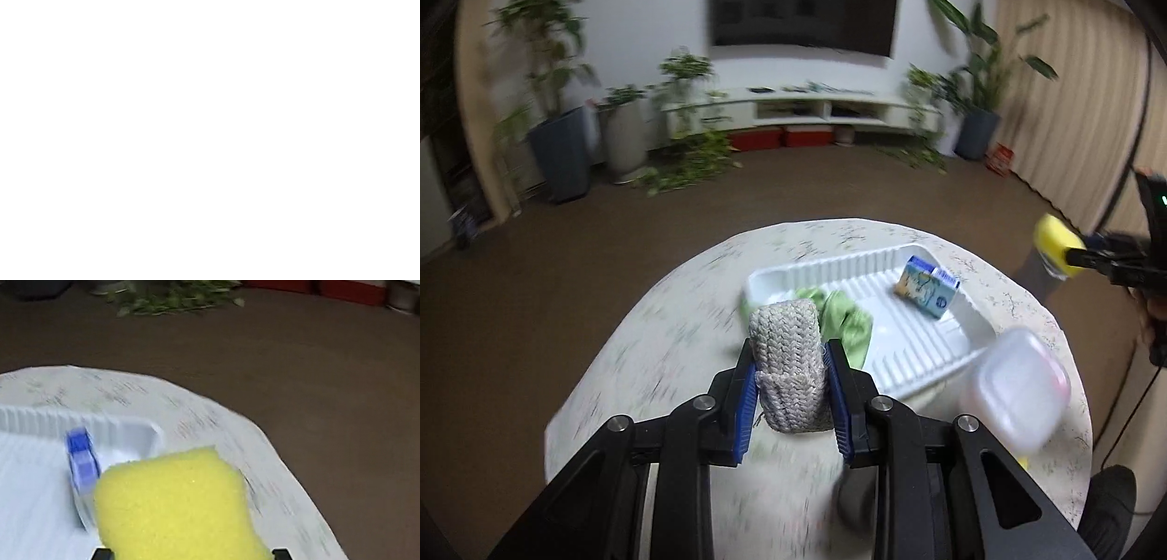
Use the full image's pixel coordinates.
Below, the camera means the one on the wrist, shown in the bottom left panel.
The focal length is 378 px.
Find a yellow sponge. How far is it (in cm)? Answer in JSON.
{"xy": [183, 547], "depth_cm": 11.6}
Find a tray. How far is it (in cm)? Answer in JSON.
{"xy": [30, 523], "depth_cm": 33.3}
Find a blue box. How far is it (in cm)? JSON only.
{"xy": [83, 461], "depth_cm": 30.8}
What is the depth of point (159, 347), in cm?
141.5
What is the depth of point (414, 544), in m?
0.820
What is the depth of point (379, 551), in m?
0.820
